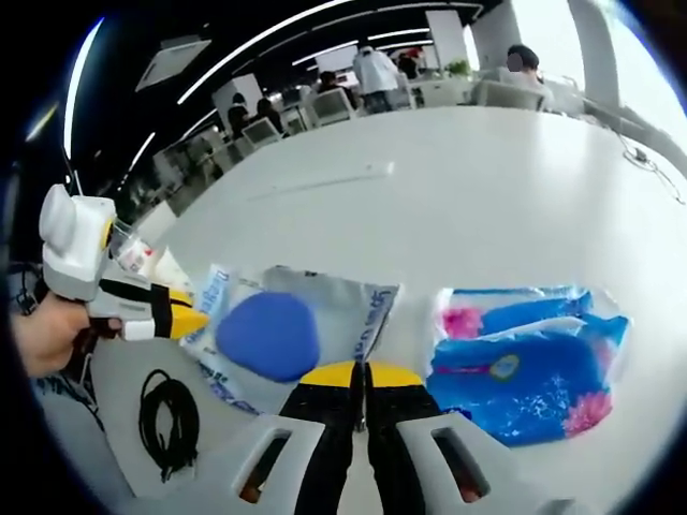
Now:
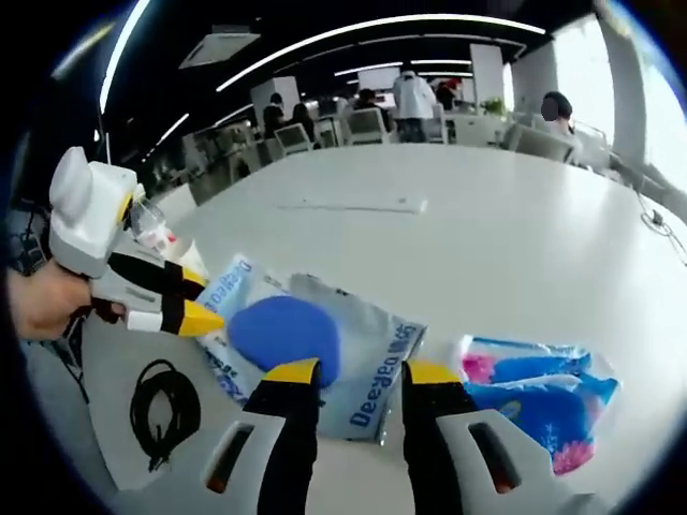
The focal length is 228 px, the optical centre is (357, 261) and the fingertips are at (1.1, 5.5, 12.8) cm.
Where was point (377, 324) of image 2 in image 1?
[350, 298]
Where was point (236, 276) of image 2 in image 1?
[217, 288]
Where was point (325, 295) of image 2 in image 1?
[297, 281]
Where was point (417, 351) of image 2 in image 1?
[387, 320]
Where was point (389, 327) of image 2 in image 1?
[362, 298]
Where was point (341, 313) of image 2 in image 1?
[314, 296]
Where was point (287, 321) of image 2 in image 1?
[265, 317]
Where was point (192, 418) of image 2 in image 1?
[193, 428]
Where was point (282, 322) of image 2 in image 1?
[260, 316]
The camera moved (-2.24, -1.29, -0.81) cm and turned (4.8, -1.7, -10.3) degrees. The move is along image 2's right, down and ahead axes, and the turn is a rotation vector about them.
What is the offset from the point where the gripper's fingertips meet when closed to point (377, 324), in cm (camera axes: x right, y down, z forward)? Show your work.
In image 1: (350, 298)
Lens distortion: small
Without the rotation = (350, 298) rotated by (-4.8, 1.7, 10.3) degrees = (348, 316)
Disparity in x = 348 - 377 = -29 px
Pixels from centre = 348 - 357 = -9 px
Depth = (focal length * move right - pixels from centre * move ahead) / disparity = (228 * (-2.24) - (-9) * (-0.81)) / (-29) = (-510.72 - 7.29) / (-29) = -518.01 / (-29) = 17.9 cm
Right of the camera ~ 1.6 cm
Down from the camera ~ 5.1 cm
From the fingertips = (right, down, depth) - fingertips = (1.6, 5.1, 17.9) - (1.1, 5.5, 12.8) = (0.5, -0.4, 5.1) cm
Between the fingers? no
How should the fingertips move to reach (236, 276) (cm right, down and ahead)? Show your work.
In image 1: (217, 288)
Lens distortion: too large to triangulate
Estimated depth ~ 22.7 cm
Right of the camera ~ -13.4 cm
Down from the camera ~ 1.6 cm
From the fingertips = (right, down, depth) - fingertips = (-13.4, 1.6, 22.7) - (1.1, 5.5, 12.8) = (-14.5, -3.9, 9.9) cm
Between the fingers? no
